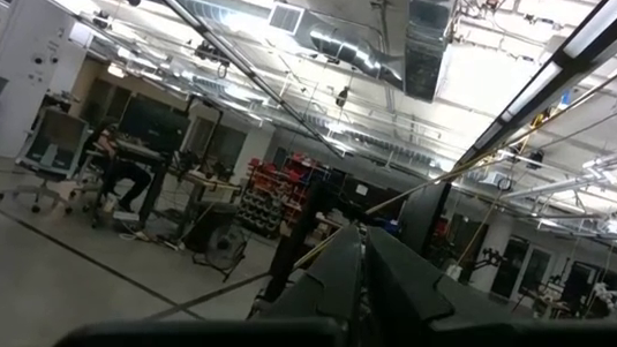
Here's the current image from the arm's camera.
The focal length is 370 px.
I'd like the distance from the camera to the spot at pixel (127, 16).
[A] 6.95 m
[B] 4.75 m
[B]
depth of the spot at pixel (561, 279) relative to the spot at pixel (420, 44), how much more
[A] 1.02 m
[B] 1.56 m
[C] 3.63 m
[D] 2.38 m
[B]
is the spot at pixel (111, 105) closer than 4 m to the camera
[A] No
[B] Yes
[A]
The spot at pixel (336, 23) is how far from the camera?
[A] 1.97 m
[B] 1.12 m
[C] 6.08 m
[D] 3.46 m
[D]
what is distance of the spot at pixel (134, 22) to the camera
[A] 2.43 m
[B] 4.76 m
[B]
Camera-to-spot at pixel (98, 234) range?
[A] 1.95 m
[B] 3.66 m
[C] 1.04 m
[B]
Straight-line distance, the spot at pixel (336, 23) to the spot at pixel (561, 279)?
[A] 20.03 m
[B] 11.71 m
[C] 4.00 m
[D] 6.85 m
[C]
